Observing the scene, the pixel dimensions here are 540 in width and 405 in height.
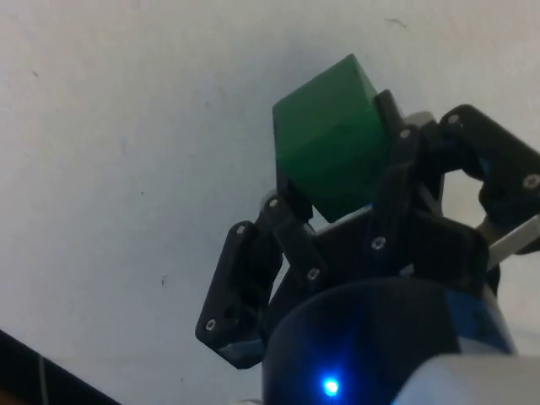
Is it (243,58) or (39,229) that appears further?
(39,229)

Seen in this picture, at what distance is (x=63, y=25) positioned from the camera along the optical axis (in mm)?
348

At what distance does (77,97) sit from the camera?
38.7 cm

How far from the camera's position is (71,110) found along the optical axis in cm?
39.5

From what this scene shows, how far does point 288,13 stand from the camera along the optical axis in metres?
0.342

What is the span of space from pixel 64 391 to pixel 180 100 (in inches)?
19.89

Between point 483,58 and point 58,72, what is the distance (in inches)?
11.89

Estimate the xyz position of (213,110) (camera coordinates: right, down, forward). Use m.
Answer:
(-0.045, -0.078, 0.395)

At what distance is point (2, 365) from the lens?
0.662 m

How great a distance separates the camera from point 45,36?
1.159 feet

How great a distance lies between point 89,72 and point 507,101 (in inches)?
12.20

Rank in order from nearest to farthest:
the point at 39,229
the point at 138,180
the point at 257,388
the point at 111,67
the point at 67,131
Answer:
the point at 111,67
the point at 67,131
the point at 138,180
the point at 39,229
the point at 257,388

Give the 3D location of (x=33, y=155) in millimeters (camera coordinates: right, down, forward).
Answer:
(-196, -46, 426)

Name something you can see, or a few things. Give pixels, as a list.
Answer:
- green block (332, 148)

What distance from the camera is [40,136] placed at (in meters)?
0.412

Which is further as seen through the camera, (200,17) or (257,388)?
(257,388)

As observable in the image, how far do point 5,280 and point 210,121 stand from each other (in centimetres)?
30.7

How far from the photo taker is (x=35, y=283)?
0.547 m
